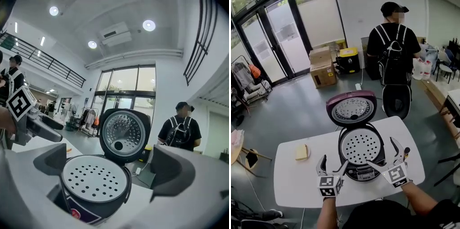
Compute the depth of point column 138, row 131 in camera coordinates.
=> Approx. 30 centimetres
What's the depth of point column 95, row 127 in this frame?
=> Approx. 341 centimetres
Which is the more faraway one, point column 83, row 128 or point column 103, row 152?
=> Point column 83, row 128
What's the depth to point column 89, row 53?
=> Approx. 369 centimetres
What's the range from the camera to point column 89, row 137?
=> Approx. 323 centimetres
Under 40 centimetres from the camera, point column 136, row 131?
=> Yes
